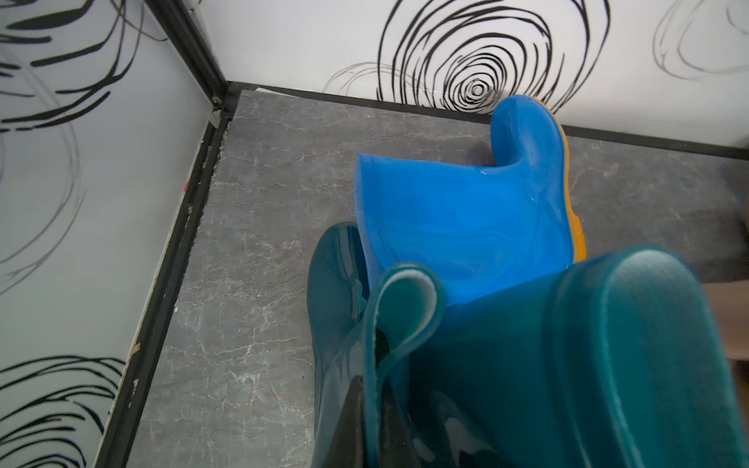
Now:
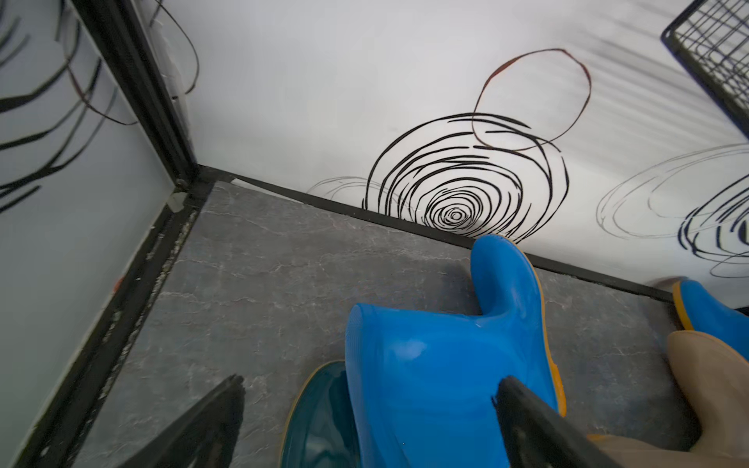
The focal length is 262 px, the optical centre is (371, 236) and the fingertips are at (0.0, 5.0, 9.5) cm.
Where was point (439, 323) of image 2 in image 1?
[440, 170]
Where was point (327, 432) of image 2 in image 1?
[341, 263]
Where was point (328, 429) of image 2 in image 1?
[341, 261]
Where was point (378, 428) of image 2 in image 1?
[371, 239]
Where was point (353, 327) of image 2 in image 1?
[356, 177]
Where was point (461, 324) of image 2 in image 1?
[464, 171]
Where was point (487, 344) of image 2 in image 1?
[492, 189]
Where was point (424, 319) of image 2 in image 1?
[424, 166]
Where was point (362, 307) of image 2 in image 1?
[362, 159]
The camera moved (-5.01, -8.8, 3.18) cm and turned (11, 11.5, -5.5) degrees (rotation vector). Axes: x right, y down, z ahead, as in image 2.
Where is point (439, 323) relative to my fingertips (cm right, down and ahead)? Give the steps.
Match in image 1: (440, 170)
Lens distortion: small, but non-square pixels can throw off triangulation
Depth by eye ≈ 26.4 cm
Right of the camera ≈ 6.8 cm
Down from the camera ≈ 8.2 cm
From the fingertips = (right, down, depth) − fingertips = (6.8, 8.2, 26.4) − (0.0, 5.0, 9.5) = (6.8, 3.2, 16.9) cm
Between the fingers? no
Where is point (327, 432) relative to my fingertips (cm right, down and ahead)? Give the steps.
Match in image 1: (341, 263)
Lens distortion: small, but non-square pixels can throw off triangulation
Depth by eye ≈ 24.3 cm
Right of the camera ≈ -4.1 cm
Down from the camera ≈ 17.0 cm
From the fingertips = (right, down, depth) − fingertips = (-4.1, 17.0, 24.3) − (0.0, 5.0, 9.5) = (-4.1, 12.0, 14.8) cm
Between the fingers? no
